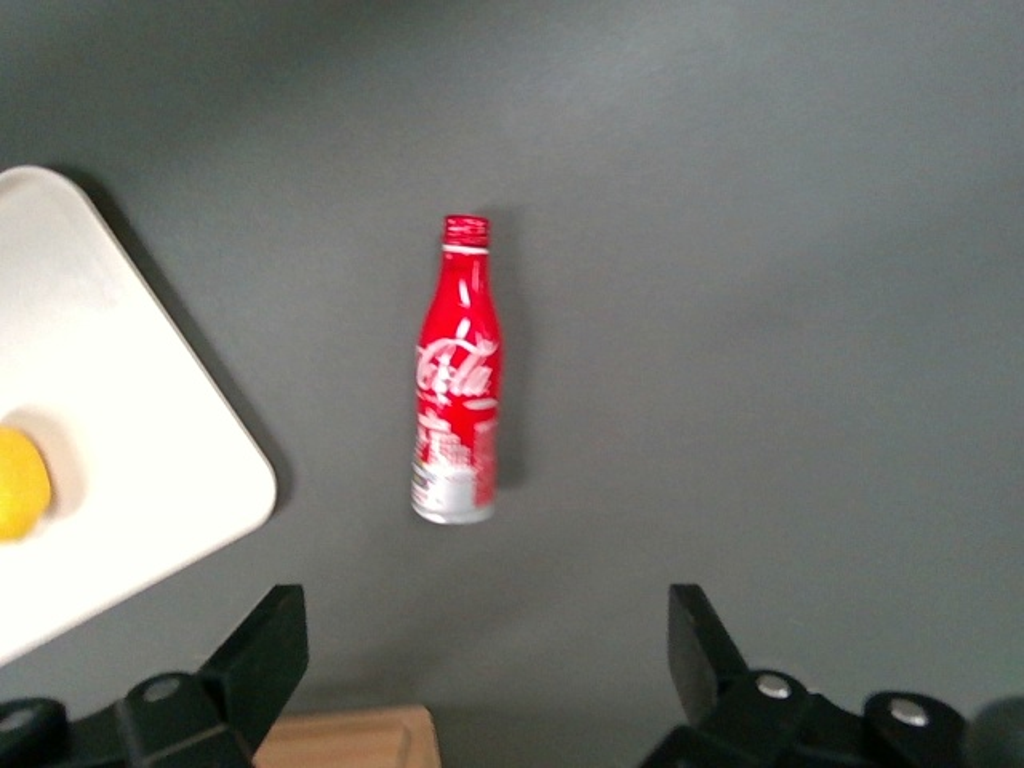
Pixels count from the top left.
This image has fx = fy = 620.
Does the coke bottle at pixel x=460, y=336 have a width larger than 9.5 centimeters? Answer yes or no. no
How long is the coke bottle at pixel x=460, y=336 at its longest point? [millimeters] 185 millimeters
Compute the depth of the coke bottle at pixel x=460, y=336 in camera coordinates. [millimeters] 348 millimeters
